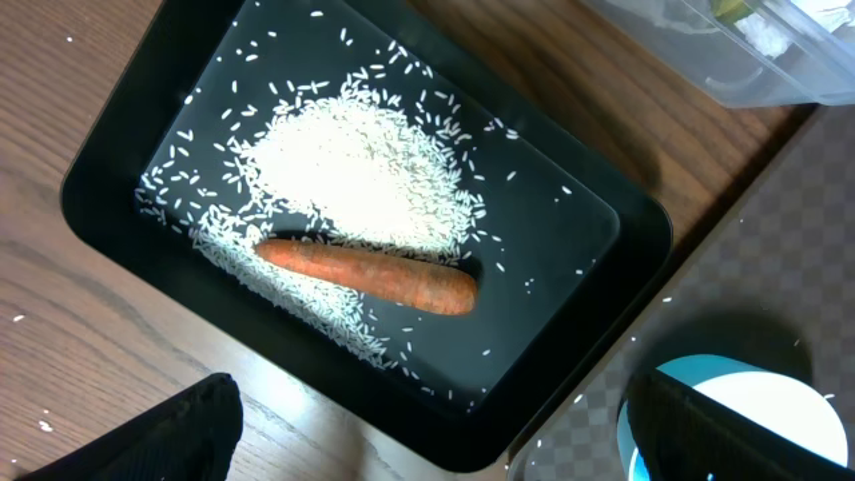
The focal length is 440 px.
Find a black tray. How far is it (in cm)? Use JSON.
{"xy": [548, 329], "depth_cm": 26.8}
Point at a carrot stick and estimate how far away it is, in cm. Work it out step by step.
Location: (432, 287)
Edge pixels: (255, 250), (474, 297)
Size in pixels = √((474 - 255)² + (297 - 250)²) = 224 px
Real size ≈ 12.9 cm
Depth = focal length × real size / size in pixels = 440 × 12.9 / 224 = 25.3 cm
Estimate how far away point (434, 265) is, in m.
0.249
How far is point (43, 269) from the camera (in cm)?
26.2
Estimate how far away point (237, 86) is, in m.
0.240
